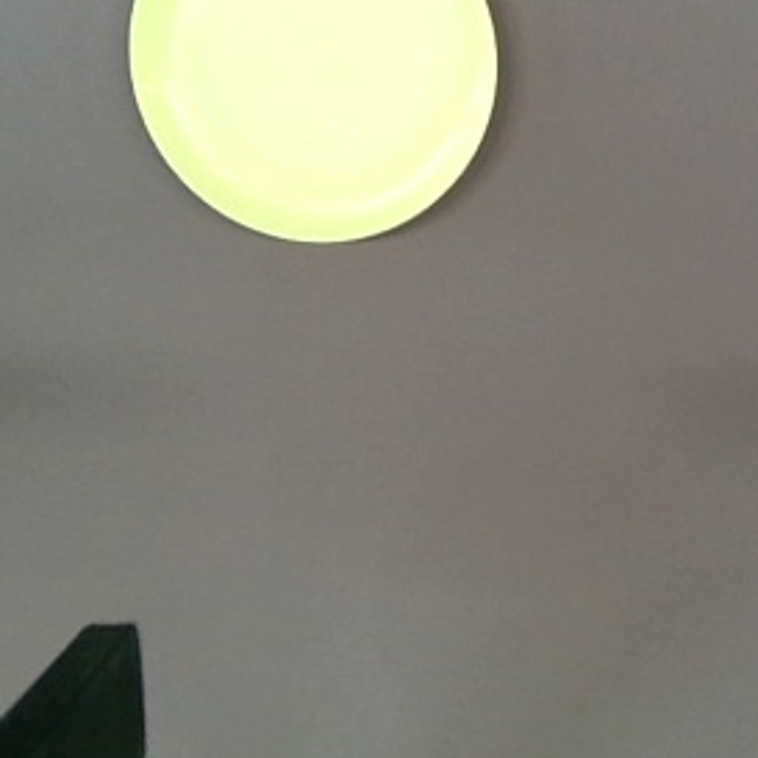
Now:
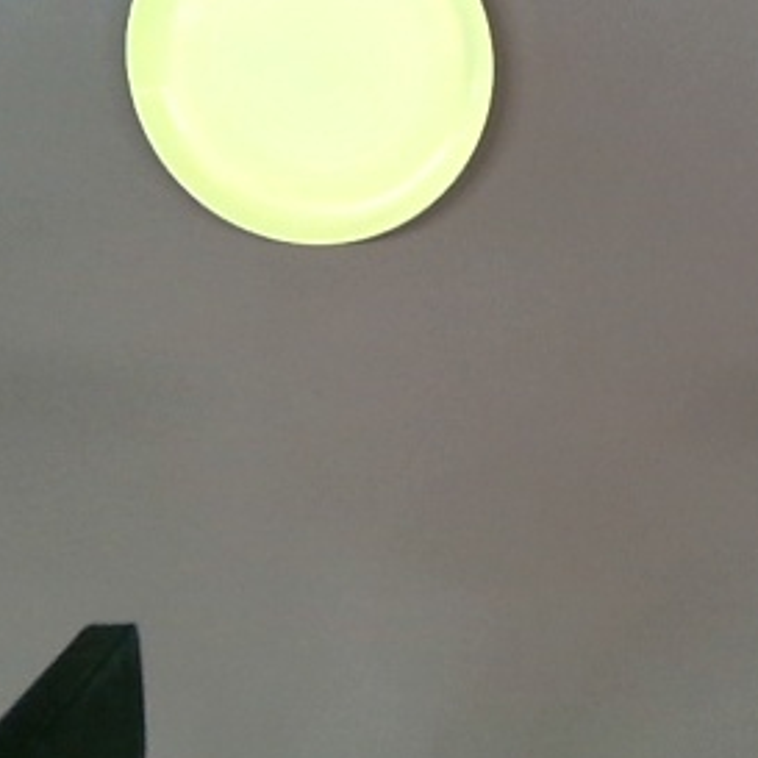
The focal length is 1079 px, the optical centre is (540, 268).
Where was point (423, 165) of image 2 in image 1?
[426, 163]
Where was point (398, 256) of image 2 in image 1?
[401, 255]
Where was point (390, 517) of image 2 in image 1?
[392, 516]
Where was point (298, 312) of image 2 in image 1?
[301, 310]
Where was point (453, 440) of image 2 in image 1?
[456, 438]
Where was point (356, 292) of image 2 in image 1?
[359, 291]
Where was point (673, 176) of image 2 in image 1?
[677, 175]
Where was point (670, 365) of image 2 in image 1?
[673, 364]
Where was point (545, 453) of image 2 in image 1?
[548, 453]
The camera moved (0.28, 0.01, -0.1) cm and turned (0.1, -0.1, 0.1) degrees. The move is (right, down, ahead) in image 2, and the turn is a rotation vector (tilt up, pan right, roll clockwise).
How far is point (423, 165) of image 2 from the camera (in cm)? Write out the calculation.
Same point in image 1: (426, 163)
Lens distortion: small
With the camera's turn undone = (426, 163) rotated by (-0.1, 0.1, -0.1) degrees = (428, 165)
Shift in x = 428 - 423 = 5 px, too small to triangulate
Depth: about 56.9 cm
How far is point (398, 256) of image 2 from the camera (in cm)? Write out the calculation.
Same point in image 1: (401, 255)
Lens distortion: small
With the camera's turn undone = (401, 255) rotated by (-0.1, 0.1, -0.1) degrees = (403, 257)
Shift in x = 403 - 398 = 5 px, too small to triangulate
Depth: about 58.8 cm
